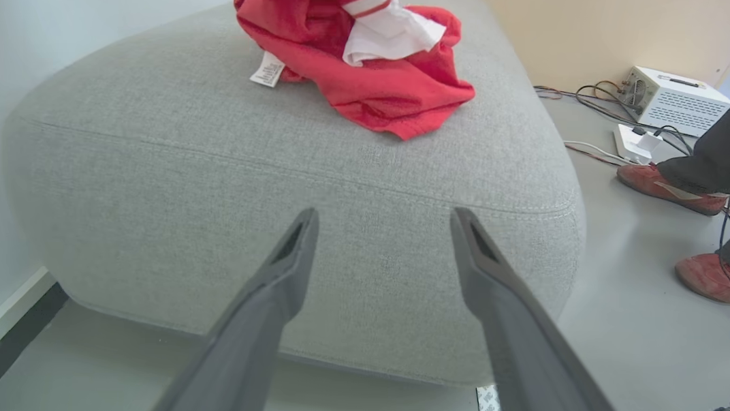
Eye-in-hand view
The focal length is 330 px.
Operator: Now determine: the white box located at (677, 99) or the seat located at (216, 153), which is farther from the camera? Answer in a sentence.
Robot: I'd go with the white box.
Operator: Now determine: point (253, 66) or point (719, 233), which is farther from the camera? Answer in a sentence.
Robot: I'd go with point (719, 233).
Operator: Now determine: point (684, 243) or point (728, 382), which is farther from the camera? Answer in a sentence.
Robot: I'd go with point (684, 243).
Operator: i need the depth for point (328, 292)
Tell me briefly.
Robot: About 10.8 in from the camera.
